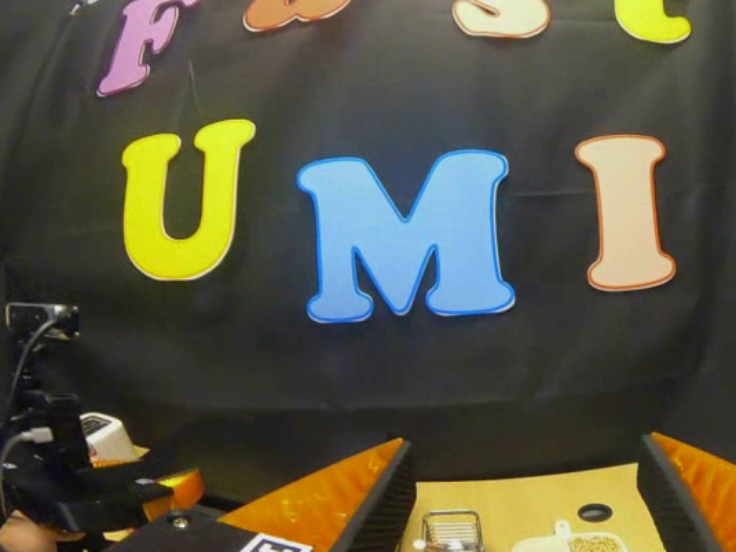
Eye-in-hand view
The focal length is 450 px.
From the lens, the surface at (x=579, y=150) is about 636 mm away.
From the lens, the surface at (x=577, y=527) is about 471 mm away.
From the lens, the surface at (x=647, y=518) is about 443 mm away.
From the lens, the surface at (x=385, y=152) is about 701 mm away.
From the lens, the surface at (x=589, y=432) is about 642 mm away.
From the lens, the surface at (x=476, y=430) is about 686 mm away.
